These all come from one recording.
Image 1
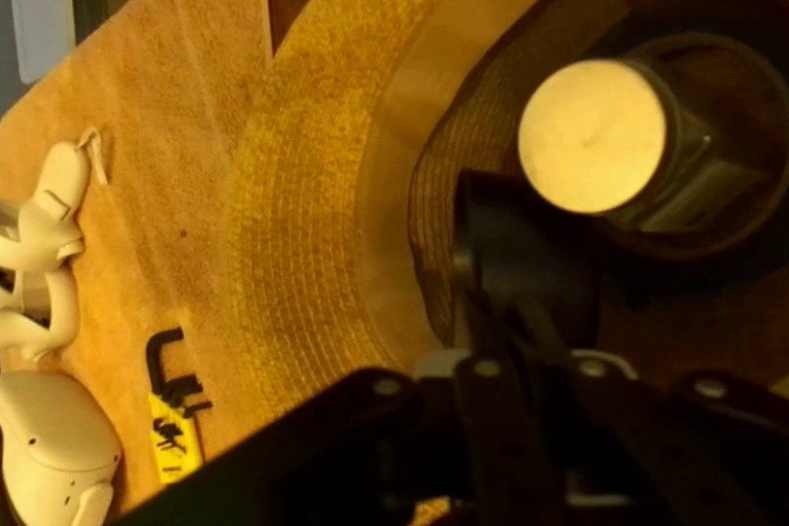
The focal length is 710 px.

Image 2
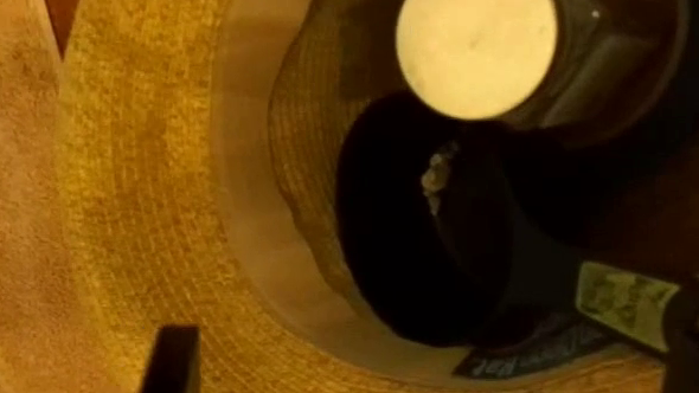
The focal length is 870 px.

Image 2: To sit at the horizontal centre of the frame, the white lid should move left.
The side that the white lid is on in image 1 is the right.
